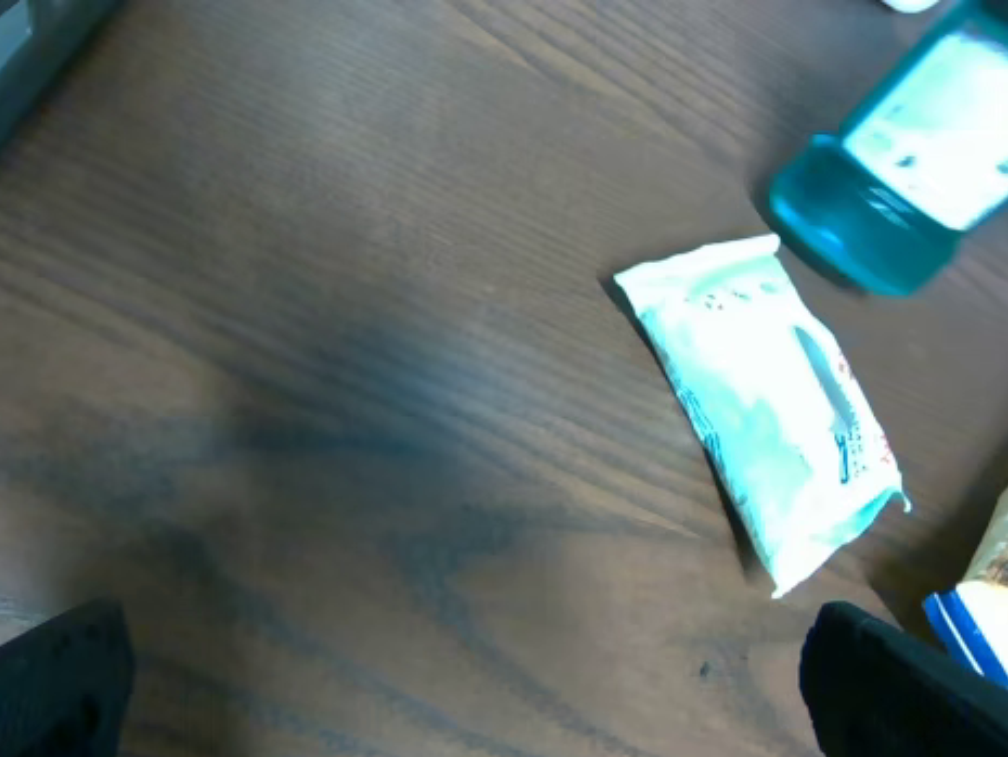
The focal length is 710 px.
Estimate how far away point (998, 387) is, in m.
0.344
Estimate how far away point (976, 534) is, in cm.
30.2
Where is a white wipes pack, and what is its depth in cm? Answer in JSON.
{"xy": [768, 391], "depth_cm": 24.4}
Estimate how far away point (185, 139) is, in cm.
21.7
